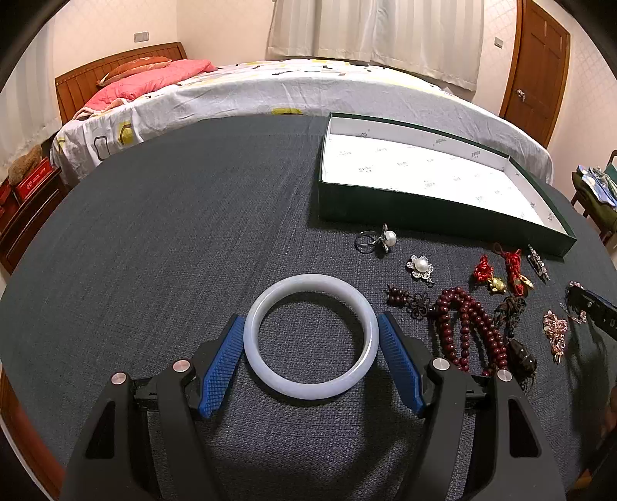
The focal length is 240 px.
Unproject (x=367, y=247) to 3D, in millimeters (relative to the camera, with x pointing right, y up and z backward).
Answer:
(41, 8, -173)

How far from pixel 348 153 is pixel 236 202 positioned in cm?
15.4

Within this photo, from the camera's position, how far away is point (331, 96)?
45.8 centimetres

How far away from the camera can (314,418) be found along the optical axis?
97 mm

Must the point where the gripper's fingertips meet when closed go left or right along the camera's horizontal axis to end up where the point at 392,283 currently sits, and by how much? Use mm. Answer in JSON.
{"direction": "right", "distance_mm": 55}

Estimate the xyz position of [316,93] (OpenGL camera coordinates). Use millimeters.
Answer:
(11, 387, -459)

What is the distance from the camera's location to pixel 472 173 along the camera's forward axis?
0.276 metres

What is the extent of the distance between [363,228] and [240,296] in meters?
0.109

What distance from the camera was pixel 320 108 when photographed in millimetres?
473

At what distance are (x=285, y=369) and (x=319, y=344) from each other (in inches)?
0.92

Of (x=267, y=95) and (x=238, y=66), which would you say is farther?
(x=238, y=66)

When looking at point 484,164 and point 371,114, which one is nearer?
point 484,164

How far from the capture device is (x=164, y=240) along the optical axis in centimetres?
17.4

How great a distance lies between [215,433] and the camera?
0.087 m

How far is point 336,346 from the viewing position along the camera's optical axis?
0.123 m

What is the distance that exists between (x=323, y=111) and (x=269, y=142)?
0.252 meters

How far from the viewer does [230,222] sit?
188mm

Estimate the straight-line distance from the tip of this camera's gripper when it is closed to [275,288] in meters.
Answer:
0.026

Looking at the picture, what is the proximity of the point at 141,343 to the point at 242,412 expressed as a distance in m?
0.079

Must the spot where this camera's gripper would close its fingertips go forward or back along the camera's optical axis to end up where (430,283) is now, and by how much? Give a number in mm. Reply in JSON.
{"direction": "forward", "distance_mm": 20}

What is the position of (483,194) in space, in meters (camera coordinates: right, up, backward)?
(0.221, 0.081, -0.238)

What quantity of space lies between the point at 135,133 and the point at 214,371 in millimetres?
812

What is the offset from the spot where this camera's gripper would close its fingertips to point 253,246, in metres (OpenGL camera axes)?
(-0.043, 0.044, -0.041)

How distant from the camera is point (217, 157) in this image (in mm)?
282

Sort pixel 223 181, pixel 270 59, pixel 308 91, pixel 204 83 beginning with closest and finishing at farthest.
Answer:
pixel 223 181, pixel 308 91, pixel 204 83, pixel 270 59

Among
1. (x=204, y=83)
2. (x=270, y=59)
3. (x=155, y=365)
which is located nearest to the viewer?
(x=155, y=365)

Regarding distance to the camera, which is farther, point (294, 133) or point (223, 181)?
point (294, 133)
